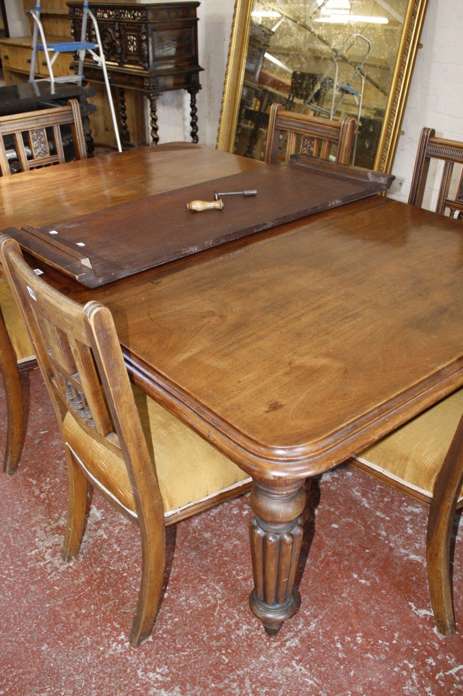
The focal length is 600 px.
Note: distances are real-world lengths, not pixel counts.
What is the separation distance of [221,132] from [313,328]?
2.81m

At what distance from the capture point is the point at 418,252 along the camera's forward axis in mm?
1521

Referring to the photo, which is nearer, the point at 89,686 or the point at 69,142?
the point at 89,686

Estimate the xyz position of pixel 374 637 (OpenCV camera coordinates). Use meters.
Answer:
(0.33, 0.66, 1.39)

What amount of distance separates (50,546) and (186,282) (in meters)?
0.83

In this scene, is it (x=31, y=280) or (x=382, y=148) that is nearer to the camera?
(x=31, y=280)

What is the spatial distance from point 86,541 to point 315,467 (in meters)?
0.97

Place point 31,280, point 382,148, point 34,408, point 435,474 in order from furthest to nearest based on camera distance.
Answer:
point 382,148 → point 34,408 → point 435,474 → point 31,280

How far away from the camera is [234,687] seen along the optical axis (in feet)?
4.23

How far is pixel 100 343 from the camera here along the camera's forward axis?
0.91m

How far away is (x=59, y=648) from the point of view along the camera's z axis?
4.50 ft

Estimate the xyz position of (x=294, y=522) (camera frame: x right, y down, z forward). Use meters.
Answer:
(0.11, 0.32, 1.10)

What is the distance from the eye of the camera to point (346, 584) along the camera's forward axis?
1.52 metres

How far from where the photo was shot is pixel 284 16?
127 inches

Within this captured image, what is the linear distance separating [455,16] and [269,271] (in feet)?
6.75

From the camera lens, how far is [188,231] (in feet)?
5.07

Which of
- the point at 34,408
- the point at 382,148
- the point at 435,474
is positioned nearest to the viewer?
the point at 435,474

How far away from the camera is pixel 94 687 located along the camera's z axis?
4.25ft

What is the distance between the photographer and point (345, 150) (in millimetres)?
2014

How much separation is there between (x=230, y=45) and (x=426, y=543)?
312 centimetres

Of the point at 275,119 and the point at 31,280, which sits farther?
the point at 275,119

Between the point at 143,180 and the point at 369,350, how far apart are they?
121 centimetres

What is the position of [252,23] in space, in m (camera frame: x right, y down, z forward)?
(0.12, -1.88, 3.42)
